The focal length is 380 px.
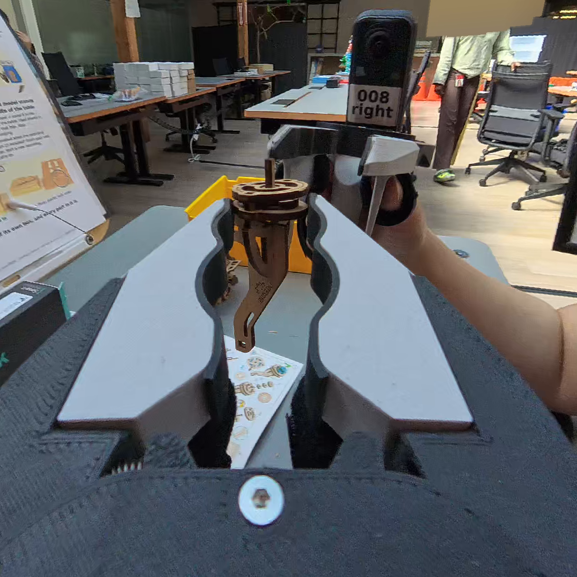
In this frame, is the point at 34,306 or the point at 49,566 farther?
the point at 34,306

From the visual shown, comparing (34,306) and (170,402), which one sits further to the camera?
(34,306)

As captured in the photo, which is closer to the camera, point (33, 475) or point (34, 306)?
point (33, 475)

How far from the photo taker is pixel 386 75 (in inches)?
10.42

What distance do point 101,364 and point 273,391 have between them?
0.39 metres

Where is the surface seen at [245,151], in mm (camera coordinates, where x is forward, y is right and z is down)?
(4398, -531, -1681)

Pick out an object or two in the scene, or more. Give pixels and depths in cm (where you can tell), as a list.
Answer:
- yellow plastic bin (212, 199)
- grey table (138, 238): 75.8 cm

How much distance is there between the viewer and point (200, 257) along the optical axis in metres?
0.10

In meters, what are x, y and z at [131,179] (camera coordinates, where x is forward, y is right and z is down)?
(3.283, -1.436, -1.009)

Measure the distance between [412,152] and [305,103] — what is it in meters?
2.04

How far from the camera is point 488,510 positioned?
0.192ft

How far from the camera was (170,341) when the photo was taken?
0.08m

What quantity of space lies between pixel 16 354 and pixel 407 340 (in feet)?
1.02

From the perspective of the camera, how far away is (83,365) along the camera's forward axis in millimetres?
74

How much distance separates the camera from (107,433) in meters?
0.07

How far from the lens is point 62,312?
0.32 meters

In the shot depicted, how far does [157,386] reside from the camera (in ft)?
0.23

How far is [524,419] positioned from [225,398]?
56 mm
